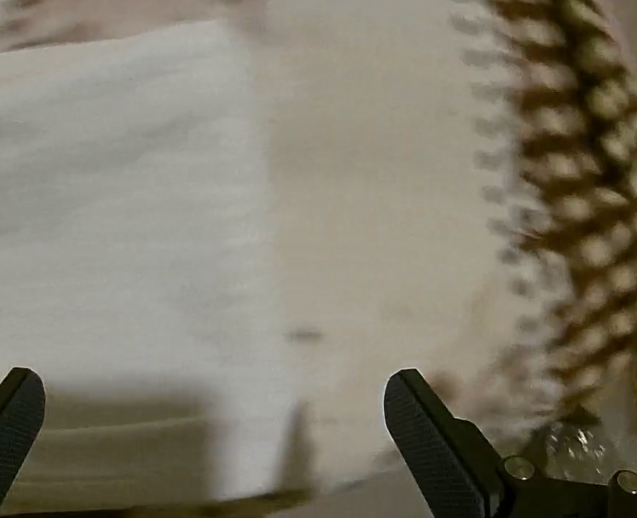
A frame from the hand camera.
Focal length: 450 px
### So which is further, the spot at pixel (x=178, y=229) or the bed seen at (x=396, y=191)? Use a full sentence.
Checking the spot at pixel (x=178, y=229) against the bed seen at (x=396, y=191), the farther from the camera turns out to be the bed seen at (x=396, y=191).

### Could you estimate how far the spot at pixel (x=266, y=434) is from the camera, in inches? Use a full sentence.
Looking through the camera, the spot at pixel (x=266, y=434) is about 7.8 inches away.

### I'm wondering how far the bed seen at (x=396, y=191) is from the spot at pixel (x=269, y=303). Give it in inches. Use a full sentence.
Measured point to point, the spot at pixel (x=269, y=303) and the bed seen at (x=396, y=191) are 3.4 inches apart.

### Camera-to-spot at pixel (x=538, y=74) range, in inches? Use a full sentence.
In camera coordinates, the spot at pixel (x=538, y=74) has a depth of 10.3 inches.

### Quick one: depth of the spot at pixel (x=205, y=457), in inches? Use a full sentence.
In this image, the depth of the spot at pixel (x=205, y=457) is roughly 7.5 inches.

